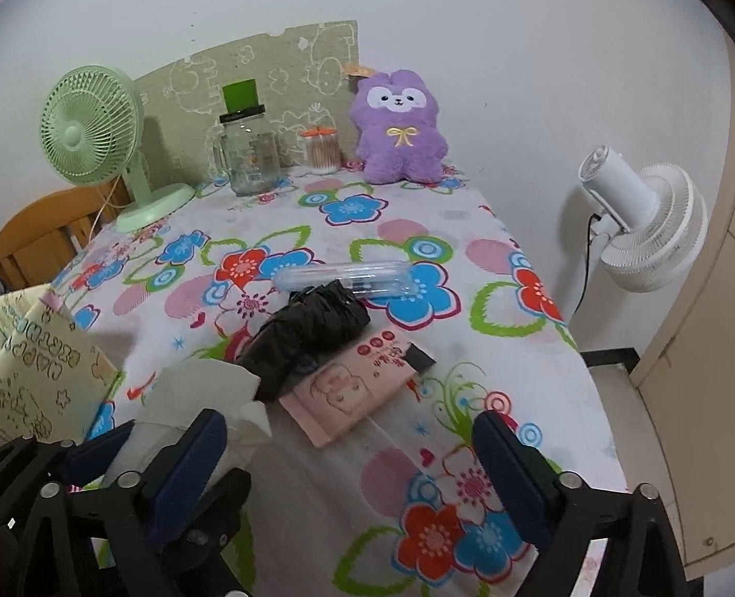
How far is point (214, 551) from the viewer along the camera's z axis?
0.208ft

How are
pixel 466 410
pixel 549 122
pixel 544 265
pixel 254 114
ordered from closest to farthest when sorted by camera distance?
pixel 466 410
pixel 254 114
pixel 549 122
pixel 544 265

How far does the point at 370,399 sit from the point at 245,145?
0.422 metres

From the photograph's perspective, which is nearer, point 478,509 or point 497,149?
point 478,509

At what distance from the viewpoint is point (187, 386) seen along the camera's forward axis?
0.123 meters

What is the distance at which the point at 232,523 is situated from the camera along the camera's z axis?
8.7 cm

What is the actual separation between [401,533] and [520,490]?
0.264 ft

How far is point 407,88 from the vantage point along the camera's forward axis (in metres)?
0.434

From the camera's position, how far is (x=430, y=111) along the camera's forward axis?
432 millimetres

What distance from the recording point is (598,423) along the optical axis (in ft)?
0.497

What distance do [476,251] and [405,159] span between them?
208 millimetres

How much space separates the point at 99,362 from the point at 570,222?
869 millimetres

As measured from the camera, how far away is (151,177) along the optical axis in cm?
56.2

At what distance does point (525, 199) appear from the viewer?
0.616 metres

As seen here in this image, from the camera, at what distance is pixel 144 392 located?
0.187 m

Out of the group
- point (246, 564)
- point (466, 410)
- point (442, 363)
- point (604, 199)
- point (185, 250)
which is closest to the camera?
point (246, 564)

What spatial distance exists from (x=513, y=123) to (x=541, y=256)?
0.340 meters

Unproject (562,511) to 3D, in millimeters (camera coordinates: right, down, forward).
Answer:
(50, 51, 55)

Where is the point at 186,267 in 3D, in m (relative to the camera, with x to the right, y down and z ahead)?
(-0.203, -0.039, 0.317)

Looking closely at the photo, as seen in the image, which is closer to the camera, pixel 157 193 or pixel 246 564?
pixel 246 564

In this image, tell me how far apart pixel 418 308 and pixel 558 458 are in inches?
5.83

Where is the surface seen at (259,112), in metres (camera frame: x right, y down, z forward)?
(-0.156, -0.283, 0.399)

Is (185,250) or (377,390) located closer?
(377,390)
